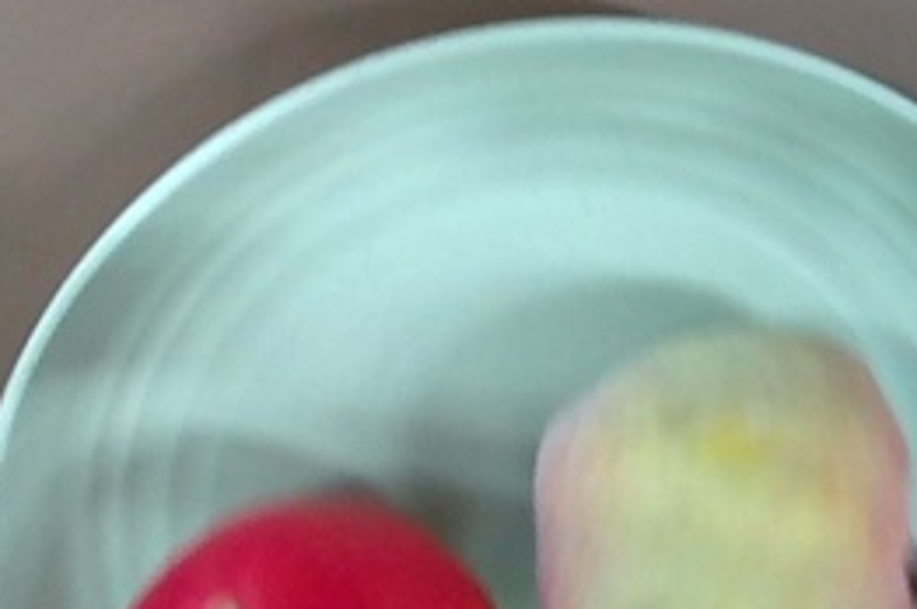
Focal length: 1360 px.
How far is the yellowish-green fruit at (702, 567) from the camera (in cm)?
23.4
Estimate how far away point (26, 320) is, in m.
0.263
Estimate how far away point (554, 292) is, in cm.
25.3
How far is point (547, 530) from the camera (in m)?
0.243
